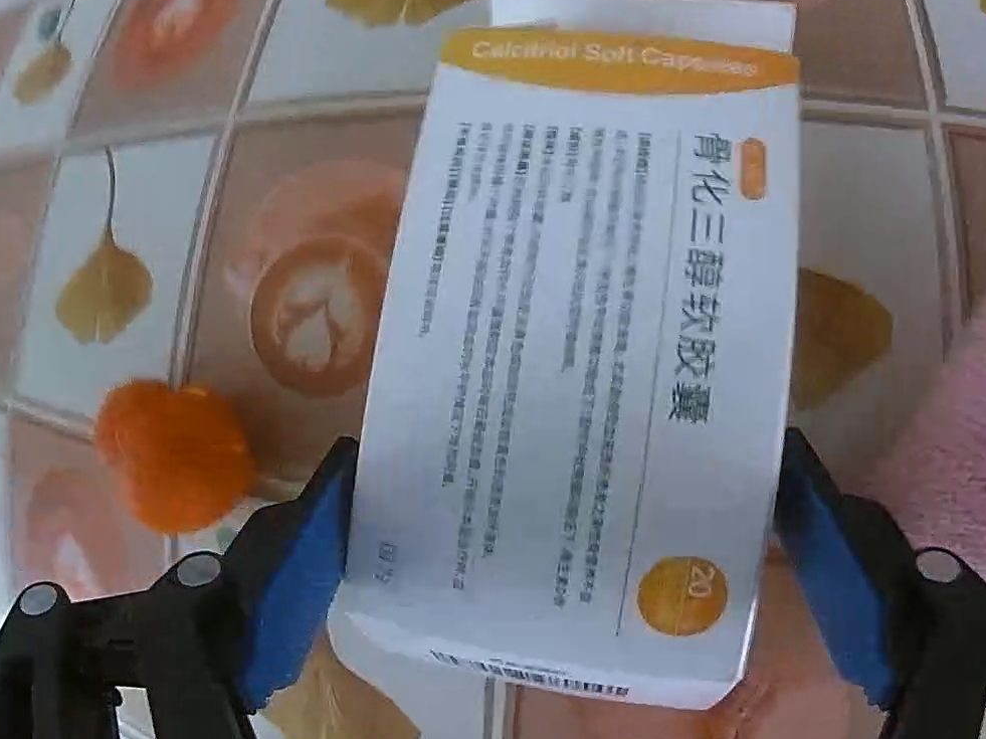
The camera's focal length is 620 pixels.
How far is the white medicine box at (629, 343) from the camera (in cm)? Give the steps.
Real size ~ 6.8 cm
Endpoints: (382, 308), (791, 367)
Apparent size = sqrt((791 - 382)**2 + (367 - 308)**2) = 413 px
Distance from the camera = focal length * real size / apparent size = 620 * 6.8 / 413 = 10.2 cm
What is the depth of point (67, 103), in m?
0.18
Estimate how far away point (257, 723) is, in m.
0.12
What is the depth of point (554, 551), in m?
0.09
